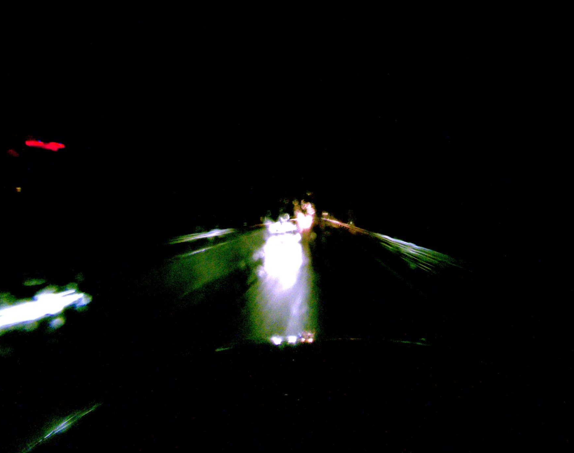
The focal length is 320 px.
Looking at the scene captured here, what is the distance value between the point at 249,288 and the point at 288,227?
20.0 m

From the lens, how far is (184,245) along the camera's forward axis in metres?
6.66

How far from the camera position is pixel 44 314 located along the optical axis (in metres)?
3.77

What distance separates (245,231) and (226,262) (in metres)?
15.7

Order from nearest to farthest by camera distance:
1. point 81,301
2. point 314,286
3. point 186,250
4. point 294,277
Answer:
point 81,301 < point 186,250 < point 314,286 < point 294,277

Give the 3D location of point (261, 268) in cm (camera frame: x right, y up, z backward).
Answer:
(-73, -123, -966)

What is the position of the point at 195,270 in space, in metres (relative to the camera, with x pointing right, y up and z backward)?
(-1.85, -0.88, -6.82)

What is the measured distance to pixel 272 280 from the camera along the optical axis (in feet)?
24.9

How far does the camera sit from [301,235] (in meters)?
26.5

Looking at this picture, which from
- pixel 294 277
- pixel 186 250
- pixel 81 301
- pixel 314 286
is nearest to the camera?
pixel 81 301

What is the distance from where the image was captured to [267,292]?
6.74 metres

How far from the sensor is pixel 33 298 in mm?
3804

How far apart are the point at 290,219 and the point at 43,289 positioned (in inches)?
912

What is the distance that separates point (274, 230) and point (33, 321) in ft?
76.2

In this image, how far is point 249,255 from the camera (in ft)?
43.1

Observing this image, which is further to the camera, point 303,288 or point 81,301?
point 303,288

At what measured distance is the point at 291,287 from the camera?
7.10 meters

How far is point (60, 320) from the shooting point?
12.3 ft

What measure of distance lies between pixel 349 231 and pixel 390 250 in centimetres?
1460

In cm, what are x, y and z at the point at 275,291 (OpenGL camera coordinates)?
(-23, -134, -677)

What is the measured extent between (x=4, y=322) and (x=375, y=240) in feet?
42.7

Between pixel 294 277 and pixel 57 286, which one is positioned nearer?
pixel 57 286
